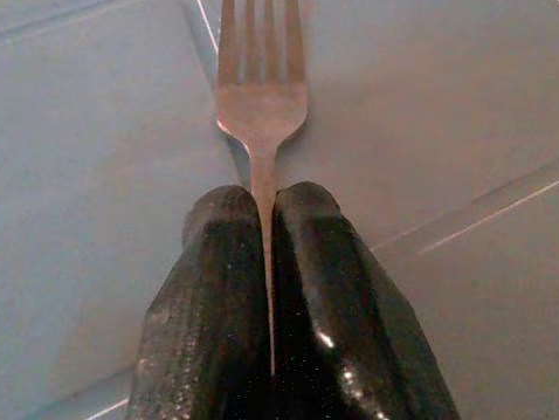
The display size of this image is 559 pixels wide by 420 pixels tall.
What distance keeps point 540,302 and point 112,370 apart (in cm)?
9.2

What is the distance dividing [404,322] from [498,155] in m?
0.078

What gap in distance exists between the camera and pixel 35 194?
0.110 metres

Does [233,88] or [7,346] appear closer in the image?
[7,346]

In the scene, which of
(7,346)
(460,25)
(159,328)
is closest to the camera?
(159,328)

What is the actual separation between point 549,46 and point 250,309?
128 mm

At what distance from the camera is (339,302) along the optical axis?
2.49 inches

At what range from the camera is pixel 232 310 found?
62 mm

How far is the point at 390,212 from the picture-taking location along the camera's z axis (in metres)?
0.114

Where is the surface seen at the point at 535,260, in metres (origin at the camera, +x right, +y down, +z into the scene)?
(0.058, 0.011, 0.113)

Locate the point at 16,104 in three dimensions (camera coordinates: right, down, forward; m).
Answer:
(-0.069, -0.028, 0.119)

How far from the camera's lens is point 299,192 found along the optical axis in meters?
0.093

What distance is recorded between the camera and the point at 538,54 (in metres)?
0.139

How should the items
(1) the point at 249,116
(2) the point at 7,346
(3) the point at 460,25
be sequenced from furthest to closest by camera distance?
(3) the point at 460,25, (1) the point at 249,116, (2) the point at 7,346

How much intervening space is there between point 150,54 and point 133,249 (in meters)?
0.056

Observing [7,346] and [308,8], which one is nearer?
[7,346]

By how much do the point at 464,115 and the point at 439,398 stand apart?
0.294ft

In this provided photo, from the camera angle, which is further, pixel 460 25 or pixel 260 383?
pixel 460 25

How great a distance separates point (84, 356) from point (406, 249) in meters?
0.073

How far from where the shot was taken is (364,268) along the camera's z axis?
2.64 inches

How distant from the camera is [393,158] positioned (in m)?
0.118

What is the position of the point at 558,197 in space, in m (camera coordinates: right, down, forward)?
(0.068, -0.003, 0.120)

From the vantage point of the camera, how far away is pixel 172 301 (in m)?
0.063
